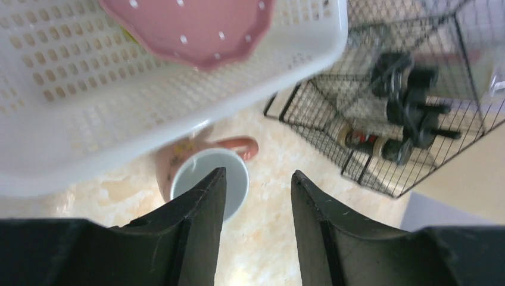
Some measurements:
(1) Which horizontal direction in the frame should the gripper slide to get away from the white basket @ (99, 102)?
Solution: Right.
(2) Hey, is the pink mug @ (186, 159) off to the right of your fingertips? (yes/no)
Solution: No.
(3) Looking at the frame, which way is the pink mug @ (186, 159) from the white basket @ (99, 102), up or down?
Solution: Down.
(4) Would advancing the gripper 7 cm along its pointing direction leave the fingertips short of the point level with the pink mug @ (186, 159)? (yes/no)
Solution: No.
